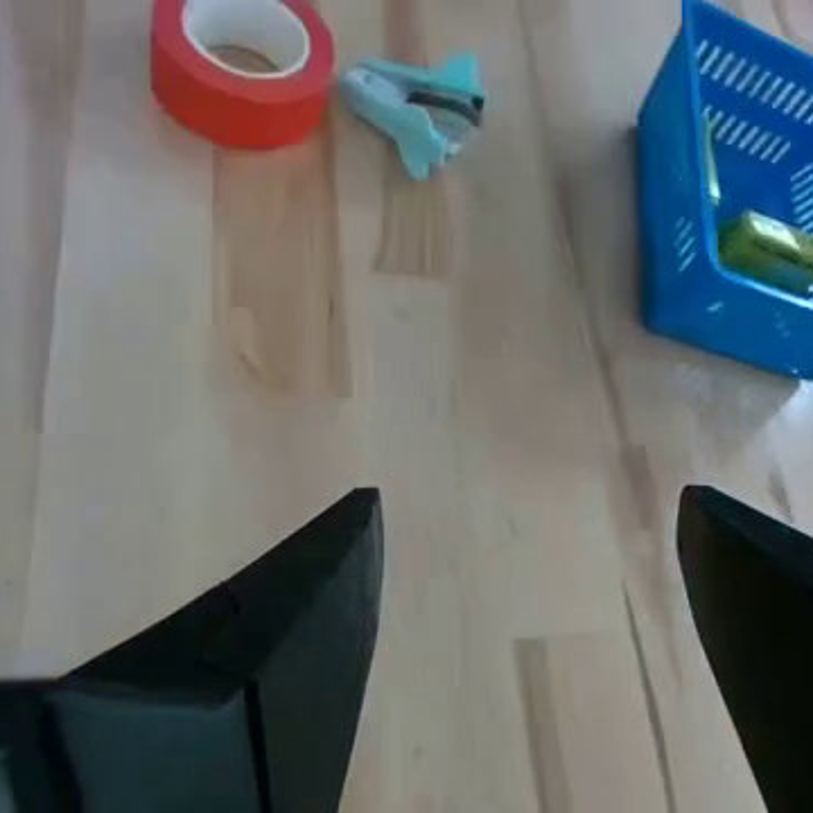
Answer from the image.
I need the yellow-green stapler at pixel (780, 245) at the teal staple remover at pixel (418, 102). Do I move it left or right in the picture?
left

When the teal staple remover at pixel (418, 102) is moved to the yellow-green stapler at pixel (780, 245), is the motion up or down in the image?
down

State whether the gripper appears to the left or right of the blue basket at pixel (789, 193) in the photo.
left

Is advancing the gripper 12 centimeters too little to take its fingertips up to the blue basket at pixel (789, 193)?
Yes

